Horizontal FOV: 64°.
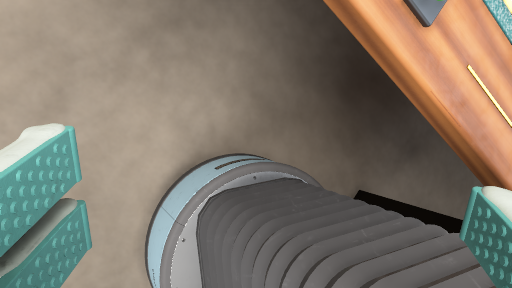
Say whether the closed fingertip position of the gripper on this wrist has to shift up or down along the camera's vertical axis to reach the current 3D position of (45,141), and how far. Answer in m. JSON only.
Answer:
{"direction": "up", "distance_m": 0.018}

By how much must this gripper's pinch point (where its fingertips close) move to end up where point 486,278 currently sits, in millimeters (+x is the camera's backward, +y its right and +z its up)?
(-345, 261, -137)

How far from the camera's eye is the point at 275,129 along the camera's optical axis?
4.183 feet

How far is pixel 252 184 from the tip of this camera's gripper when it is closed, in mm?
850

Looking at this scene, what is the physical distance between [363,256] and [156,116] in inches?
28.50

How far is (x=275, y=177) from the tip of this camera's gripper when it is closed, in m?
0.884

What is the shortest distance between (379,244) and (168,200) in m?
0.597

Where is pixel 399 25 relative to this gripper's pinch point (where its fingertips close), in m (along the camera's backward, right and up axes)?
(-0.362, 0.167, 0.159)

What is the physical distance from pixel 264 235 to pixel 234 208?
0.148m

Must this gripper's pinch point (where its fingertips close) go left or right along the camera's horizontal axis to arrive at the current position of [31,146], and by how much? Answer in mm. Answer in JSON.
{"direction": "left", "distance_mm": 64}

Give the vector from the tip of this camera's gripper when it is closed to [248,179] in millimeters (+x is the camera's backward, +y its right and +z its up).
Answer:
(-849, -22, -67)

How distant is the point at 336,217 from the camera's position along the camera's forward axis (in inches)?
28.32

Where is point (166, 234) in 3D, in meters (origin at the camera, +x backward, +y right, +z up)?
(-0.937, -0.203, -0.205)

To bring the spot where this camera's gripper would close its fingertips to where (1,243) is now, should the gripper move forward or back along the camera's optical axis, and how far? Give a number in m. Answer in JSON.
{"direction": "back", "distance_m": 0.036}

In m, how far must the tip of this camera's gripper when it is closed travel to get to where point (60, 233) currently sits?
0.063

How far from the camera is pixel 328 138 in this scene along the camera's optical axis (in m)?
1.364

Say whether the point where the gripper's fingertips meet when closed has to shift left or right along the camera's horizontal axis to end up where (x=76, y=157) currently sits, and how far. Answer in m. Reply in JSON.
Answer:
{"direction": "left", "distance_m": 0.060}

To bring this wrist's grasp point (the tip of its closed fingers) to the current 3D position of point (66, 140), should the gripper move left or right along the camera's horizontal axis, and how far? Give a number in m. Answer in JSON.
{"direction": "left", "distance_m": 0.060}

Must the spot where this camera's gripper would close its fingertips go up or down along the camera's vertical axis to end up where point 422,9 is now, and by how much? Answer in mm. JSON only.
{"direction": "up", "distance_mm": 177}

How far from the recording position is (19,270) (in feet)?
0.340
